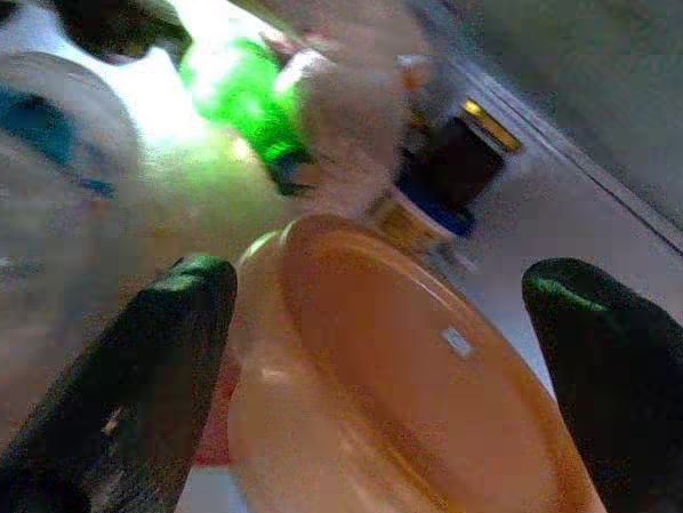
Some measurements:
Input: Range to pixel [362, 75]? Report lengths in mm.
Output: Measured from the camera, pixel [362, 75] is 295 mm away.
Input: Range to pixel [363, 426]? Report lengths in mm.
Output: Measured from the camera, pixel [363, 426] is 109 mm away.
Input: Range to pixel [463, 243]? Report lengths in mm.
Output: Measured from the camera, pixel [463, 243] is 409 mm away.
Input: Range to pixel [334, 94]? Report lengths in mm.
Output: Measured from the camera, pixel [334, 94] is 284 mm away.
Input: Range to pixel [266, 139]? Report lengths in mm.
Output: Measured from the camera, pixel [266, 139] is 271 mm away.
Input: Range to pixel [624, 222]? Report lengths in mm.
Output: Measured from the camera, pixel [624, 222] is 327 mm away.
Input: the depth at pixel [160, 339]? Report lengths in mm.
Output: Along the camera's viewing axis, pixel [160, 339] is 66 mm out.
Input: Please determine how far apart pixel [334, 94] and pixel [363, 426] are. Report lengths in mm.
Output: The Euclidean distance from pixel [334, 94] to pixel [363, 426] measures 224 mm.
